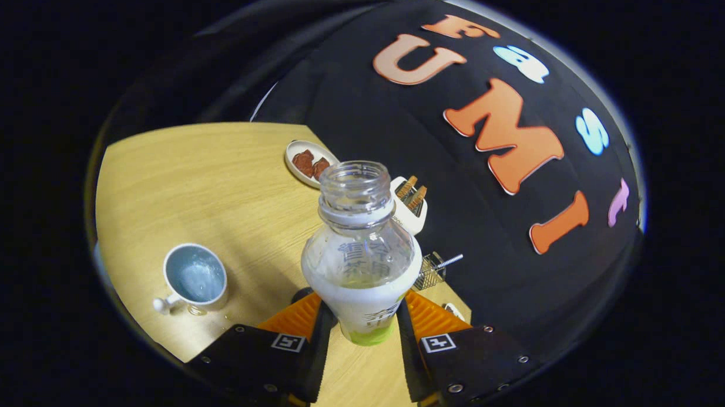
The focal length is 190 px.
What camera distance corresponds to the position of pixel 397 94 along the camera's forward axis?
0.58 metres

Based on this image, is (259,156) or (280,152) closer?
(259,156)

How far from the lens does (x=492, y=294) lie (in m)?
0.56

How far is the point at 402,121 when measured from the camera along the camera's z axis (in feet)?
1.97

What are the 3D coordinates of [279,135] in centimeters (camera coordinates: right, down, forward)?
(-30.5, -29.3, 62.7)

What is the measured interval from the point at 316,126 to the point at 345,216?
824 mm

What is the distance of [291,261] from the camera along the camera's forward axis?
308mm

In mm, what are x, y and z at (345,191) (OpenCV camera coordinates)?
(-6, -5, 73)

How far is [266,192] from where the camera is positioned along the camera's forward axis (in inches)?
15.21

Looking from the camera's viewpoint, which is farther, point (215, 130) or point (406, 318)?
point (215, 130)

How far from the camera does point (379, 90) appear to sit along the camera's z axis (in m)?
0.61

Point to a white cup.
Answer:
(194, 277)

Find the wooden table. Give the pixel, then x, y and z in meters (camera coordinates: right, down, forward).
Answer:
[220,187], at (-0.275, -0.038, 0.298)

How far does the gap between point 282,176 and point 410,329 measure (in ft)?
1.58

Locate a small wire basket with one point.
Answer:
(432, 270)

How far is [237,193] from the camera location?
1.058 feet

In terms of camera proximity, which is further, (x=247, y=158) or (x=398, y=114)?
(x=398, y=114)

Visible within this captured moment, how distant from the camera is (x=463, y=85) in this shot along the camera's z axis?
46.2 cm

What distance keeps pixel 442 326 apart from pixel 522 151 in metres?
0.64

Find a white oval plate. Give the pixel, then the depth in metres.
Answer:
[294, 151], 0.571 metres

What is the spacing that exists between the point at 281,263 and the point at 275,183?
231mm
